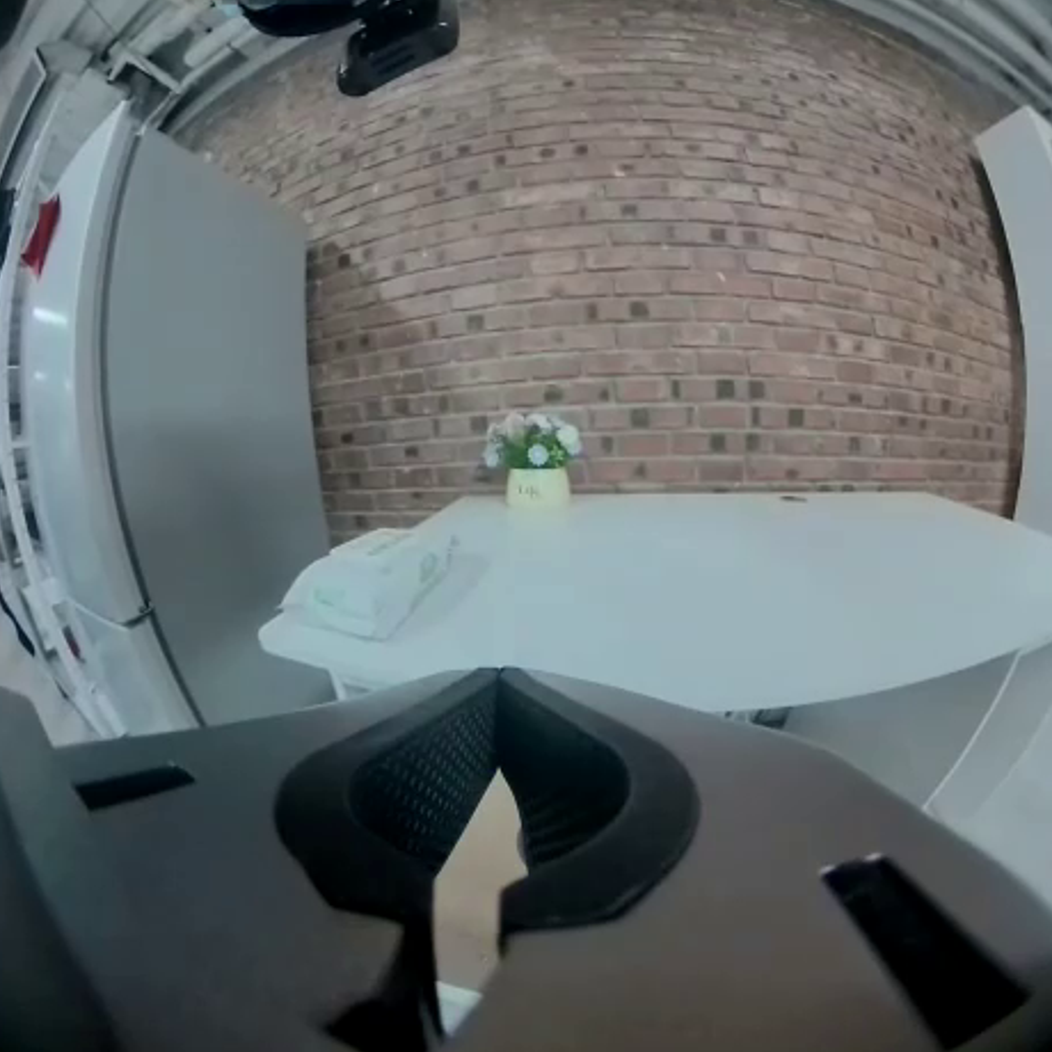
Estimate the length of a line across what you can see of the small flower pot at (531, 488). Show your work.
True span ~ 11.3 cm
Edge pixels: (508, 489), (568, 489)
Span in pixels = 568 - 508 = 60 px
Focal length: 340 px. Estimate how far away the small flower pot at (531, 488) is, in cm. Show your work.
Depth = focal length * true span / span in pixels = 340 * 11.3 / 60 = 64.0 cm
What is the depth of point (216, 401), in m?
0.510
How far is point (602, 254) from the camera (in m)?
0.645
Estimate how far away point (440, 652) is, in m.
0.247
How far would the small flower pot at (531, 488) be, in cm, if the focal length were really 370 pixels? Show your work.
Depth = focal length * true span / span in pixels = 370 * 11.3 / 60 = 69.7 cm
